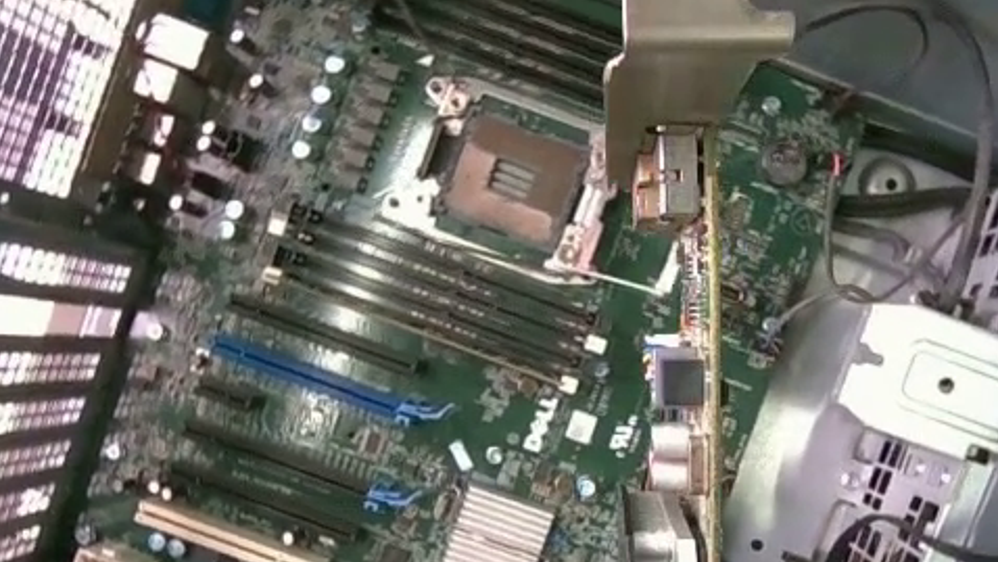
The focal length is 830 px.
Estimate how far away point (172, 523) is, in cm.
36.5
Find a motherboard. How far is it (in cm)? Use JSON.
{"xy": [410, 368], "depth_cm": 36.8}
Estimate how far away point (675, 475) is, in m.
0.15
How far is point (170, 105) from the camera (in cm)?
35.5
